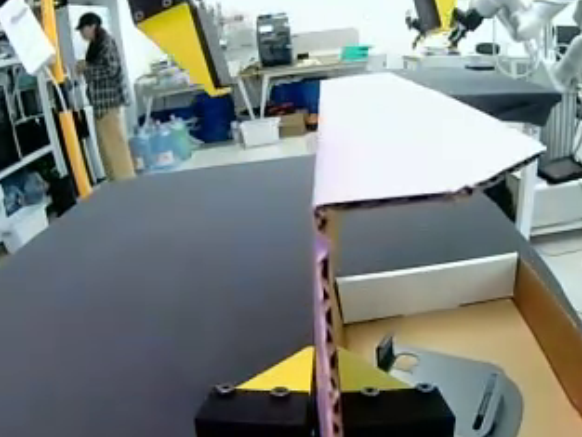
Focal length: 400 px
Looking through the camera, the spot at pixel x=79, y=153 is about 97 cm away.
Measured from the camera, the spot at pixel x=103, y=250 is 47 cm away.
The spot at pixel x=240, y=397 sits 8 cm from the camera.
